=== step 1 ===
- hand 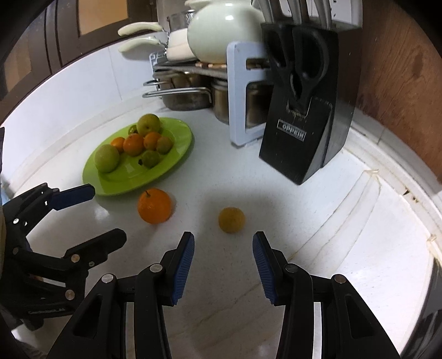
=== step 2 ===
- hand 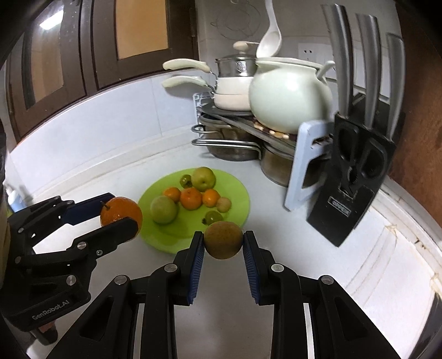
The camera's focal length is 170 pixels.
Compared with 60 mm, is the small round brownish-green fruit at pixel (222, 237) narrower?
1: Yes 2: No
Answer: 1
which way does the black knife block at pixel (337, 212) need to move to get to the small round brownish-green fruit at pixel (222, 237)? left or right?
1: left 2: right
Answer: 1
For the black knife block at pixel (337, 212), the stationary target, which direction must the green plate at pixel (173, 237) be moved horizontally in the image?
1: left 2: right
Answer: 2
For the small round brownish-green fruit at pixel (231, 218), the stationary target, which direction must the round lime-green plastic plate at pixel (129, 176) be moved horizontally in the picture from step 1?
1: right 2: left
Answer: 1
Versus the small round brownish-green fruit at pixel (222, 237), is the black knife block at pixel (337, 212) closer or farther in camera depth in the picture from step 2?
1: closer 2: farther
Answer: 2
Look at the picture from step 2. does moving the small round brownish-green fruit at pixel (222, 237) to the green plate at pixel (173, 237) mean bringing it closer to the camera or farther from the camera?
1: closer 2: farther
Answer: 2
